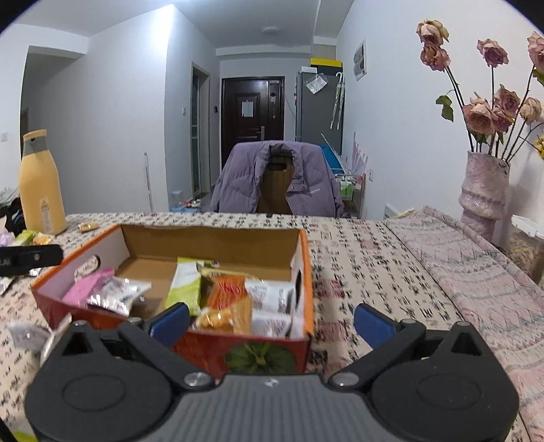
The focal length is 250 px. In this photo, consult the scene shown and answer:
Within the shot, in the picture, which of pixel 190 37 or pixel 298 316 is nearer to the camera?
pixel 298 316

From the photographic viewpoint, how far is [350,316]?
0.301m

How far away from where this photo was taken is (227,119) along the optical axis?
4274mm

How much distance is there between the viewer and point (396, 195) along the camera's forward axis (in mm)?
1301

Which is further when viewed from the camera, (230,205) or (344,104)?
(344,104)

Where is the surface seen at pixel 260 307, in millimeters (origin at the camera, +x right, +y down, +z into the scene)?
(-14, 67, 269)

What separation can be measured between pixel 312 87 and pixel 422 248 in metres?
2.768

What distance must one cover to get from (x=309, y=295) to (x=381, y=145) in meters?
1.620

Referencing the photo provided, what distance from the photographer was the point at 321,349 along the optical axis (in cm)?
25.1

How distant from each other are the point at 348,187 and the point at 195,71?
293.5 cm

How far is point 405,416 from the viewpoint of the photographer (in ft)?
0.128

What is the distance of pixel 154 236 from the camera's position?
1.316ft

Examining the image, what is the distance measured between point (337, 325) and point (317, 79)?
301.3cm

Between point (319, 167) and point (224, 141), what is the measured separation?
12.601 ft

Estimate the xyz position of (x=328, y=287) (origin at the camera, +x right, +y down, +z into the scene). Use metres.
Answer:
(0.081, 0.061, 0.359)

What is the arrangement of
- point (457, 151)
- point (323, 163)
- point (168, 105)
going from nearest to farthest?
point (457, 151)
point (323, 163)
point (168, 105)

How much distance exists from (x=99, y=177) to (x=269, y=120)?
3.089 meters

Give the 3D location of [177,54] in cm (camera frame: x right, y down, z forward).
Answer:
(-114.0, -228.9, 222.9)

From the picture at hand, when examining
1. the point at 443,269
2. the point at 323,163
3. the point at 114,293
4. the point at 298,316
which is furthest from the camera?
the point at 323,163

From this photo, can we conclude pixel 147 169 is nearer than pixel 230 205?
No

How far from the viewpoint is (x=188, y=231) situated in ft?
1.286

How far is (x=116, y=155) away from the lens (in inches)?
96.72

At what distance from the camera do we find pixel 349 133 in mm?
2357
